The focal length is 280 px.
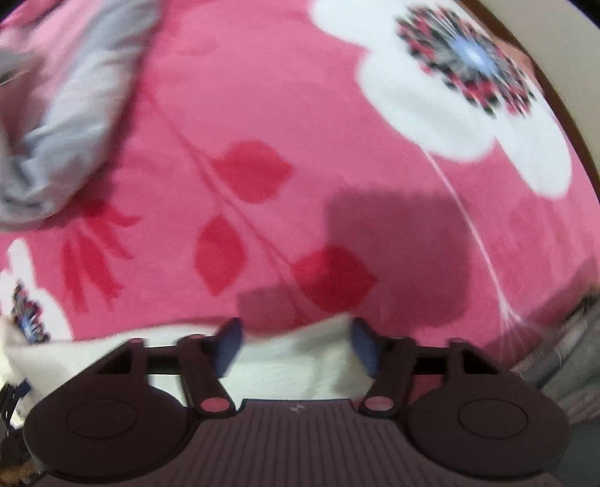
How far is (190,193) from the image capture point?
0.185m

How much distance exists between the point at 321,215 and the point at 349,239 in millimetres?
22

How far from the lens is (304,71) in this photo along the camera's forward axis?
16.1 centimetres

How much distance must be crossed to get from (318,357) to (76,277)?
0.246 meters

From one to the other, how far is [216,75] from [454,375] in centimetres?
23.5

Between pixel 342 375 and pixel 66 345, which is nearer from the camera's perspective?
pixel 342 375

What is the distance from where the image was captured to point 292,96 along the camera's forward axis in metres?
0.163

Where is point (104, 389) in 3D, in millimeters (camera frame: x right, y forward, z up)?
(-54, 57, -37)

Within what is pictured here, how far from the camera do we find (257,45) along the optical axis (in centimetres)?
16.9

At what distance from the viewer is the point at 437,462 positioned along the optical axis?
0.041 metres

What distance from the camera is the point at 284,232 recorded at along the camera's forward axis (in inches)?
6.74

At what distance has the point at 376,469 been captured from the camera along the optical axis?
41 mm

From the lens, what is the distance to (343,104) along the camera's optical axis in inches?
6.13

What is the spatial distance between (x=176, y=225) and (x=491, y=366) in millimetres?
201

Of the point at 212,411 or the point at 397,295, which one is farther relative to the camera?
the point at 397,295

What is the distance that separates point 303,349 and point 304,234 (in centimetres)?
7.3

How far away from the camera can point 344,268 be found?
16.4 cm

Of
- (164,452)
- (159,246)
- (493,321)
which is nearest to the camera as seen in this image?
(164,452)

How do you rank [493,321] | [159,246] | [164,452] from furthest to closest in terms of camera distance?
[159,246] > [493,321] > [164,452]

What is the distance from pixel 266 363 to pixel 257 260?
2.72 inches

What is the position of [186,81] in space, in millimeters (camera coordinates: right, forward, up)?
(-93, 183, 146)

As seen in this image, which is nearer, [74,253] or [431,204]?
[431,204]

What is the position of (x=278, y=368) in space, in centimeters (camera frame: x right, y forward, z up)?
(-1.3, 17.5, -7.4)
